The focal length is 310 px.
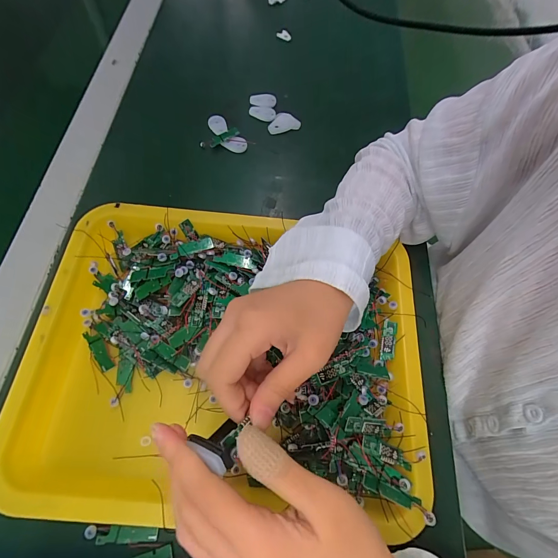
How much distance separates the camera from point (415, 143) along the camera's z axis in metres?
0.274

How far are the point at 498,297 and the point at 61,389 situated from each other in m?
0.361

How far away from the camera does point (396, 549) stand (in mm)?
216

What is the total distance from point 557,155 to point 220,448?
26.3 centimetres

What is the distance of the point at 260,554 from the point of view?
0.137 m

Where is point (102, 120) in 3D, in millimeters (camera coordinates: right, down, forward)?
(-242, -217, 421)

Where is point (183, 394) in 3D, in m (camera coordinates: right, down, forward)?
(-0.085, 0.103, 0.274)

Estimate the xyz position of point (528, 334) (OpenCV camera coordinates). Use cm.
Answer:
(17.6, 3.9, 21.6)

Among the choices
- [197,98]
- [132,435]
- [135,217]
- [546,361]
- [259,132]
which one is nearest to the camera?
[546,361]

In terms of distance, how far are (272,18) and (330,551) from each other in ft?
2.615

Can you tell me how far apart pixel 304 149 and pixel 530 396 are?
34.0 cm

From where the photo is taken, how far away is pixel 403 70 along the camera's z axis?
0.633m

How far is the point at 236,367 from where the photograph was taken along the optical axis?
6.67 inches

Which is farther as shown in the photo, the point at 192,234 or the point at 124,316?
the point at 192,234

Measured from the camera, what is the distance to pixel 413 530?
0.219 meters

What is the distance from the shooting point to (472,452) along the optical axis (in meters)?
0.276

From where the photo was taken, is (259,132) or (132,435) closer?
(132,435)

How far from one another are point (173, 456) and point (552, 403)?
0.235m

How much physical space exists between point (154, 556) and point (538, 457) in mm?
284

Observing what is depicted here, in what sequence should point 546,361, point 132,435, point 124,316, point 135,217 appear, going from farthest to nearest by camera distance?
1. point 135,217
2. point 124,316
3. point 132,435
4. point 546,361

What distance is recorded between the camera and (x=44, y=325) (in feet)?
0.860

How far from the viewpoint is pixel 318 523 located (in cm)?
14.6

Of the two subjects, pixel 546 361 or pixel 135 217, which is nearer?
pixel 546 361
